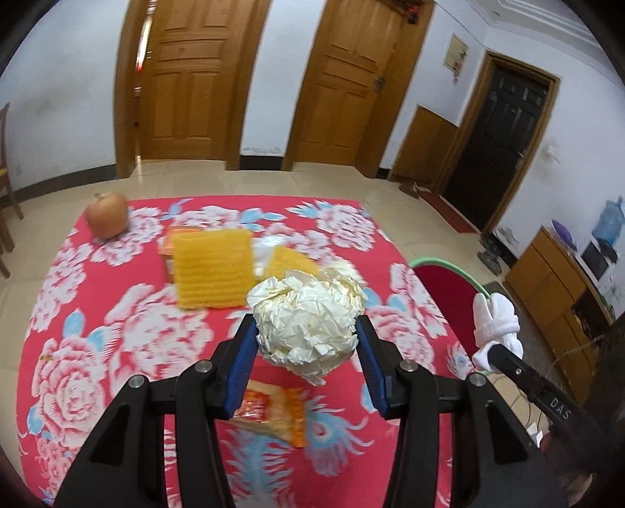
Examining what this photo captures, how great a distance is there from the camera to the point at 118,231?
256mm

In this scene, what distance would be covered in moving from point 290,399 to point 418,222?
1.911 m

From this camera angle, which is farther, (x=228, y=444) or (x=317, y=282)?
(x=228, y=444)

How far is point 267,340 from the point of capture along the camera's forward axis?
0.100 metres

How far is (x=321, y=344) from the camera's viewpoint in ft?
0.301

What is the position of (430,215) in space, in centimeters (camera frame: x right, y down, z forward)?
(111.3, -39.6, 199.7)

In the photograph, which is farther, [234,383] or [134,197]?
[134,197]

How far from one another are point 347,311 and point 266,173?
185.3 cm

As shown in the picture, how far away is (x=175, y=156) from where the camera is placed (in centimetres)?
164.8

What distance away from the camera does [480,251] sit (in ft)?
5.869

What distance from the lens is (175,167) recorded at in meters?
1.571

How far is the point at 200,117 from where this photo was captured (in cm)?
149.9

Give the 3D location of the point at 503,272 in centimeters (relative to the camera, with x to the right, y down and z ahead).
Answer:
(174.4, 12.4, 164.3)

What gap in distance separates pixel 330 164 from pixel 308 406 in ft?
7.696

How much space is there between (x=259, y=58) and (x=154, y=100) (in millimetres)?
900

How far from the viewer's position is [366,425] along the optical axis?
175 millimetres

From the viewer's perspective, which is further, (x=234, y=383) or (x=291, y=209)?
(x=291, y=209)
